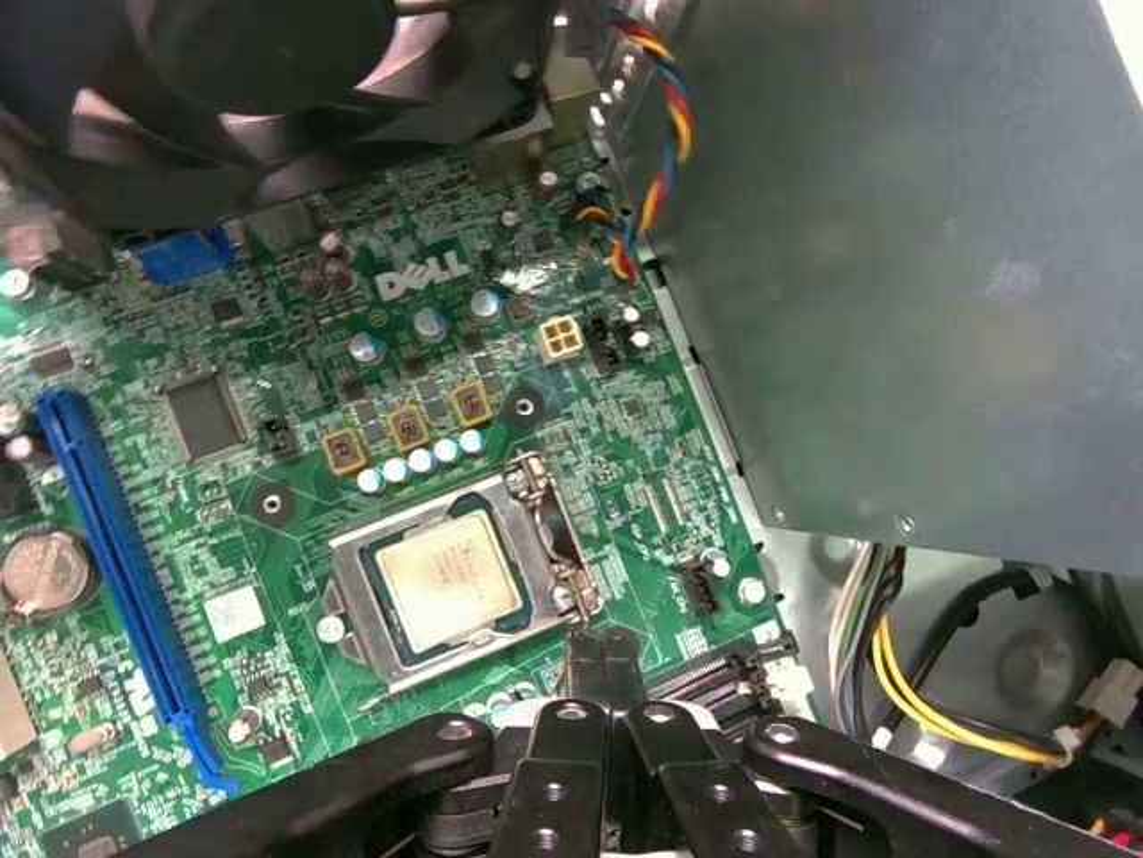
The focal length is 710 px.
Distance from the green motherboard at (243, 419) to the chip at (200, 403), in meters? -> Close to 0.012 m.
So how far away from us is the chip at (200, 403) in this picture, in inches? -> Estimated at 7.6 in.
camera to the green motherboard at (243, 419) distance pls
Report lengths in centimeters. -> The camera is 19.5 cm from the green motherboard at (243, 419).
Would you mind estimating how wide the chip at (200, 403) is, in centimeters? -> 1.8 cm or so.
